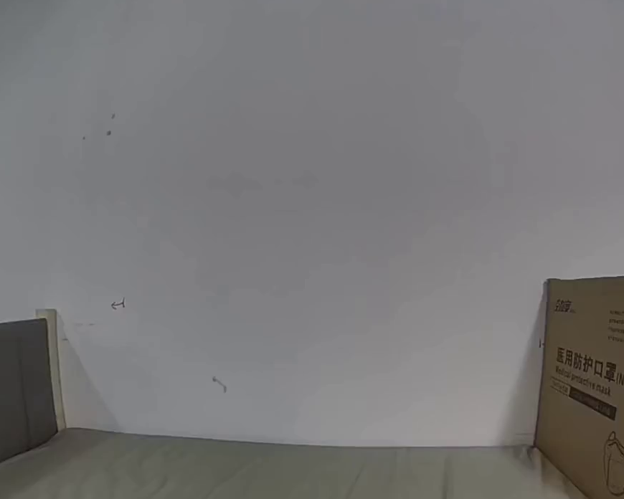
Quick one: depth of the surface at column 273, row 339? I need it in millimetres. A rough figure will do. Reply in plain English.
Maybe 1096mm.
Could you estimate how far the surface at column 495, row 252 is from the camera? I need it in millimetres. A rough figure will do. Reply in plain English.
I'd estimate 1052mm.
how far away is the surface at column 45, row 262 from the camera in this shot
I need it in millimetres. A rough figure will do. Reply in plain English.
Maybe 1216mm.
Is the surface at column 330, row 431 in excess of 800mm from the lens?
yes
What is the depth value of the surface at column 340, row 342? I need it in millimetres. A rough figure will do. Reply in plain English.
Depth: 1074mm.
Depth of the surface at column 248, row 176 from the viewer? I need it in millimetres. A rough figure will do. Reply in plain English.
Its depth is about 1154mm.
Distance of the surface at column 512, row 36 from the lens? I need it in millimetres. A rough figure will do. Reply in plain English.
That's 1106mm.
